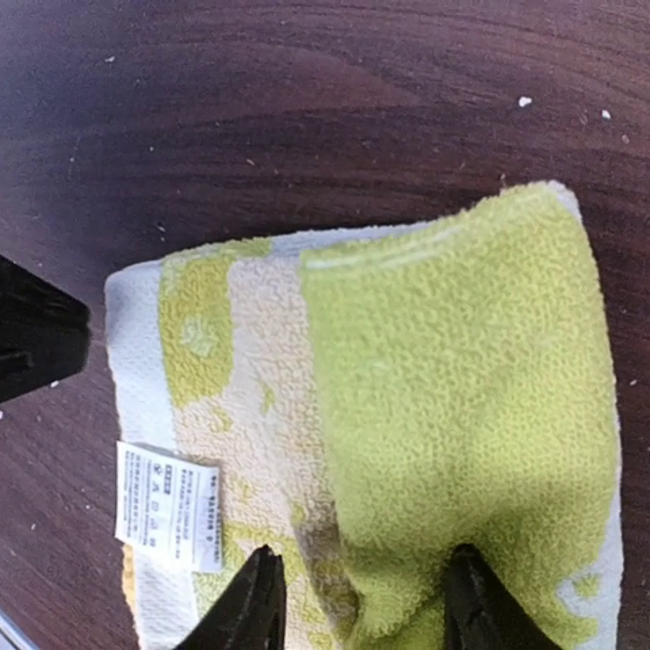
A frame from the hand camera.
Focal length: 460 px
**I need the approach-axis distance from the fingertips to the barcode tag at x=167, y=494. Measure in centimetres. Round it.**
Around 2 cm

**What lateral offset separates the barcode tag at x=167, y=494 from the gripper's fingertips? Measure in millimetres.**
Left 52 mm

